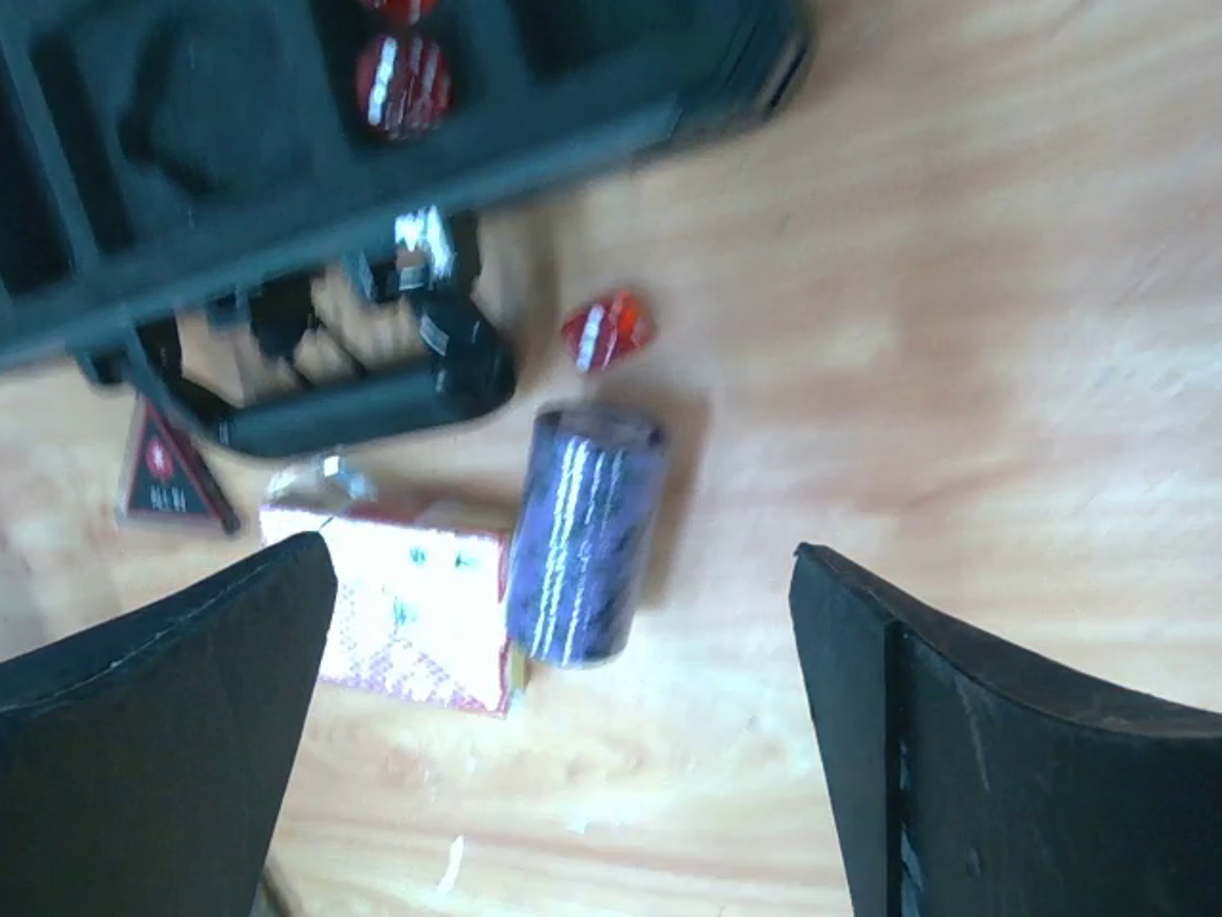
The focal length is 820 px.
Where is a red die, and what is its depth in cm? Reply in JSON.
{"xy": [608, 333], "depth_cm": 22.9}
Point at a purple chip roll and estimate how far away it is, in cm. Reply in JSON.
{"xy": [596, 476], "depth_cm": 21.9}
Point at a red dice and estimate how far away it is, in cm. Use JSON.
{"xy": [405, 81], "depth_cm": 19.8}
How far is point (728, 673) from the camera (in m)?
0.258
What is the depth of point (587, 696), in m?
0.283
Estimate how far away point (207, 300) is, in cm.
23.9
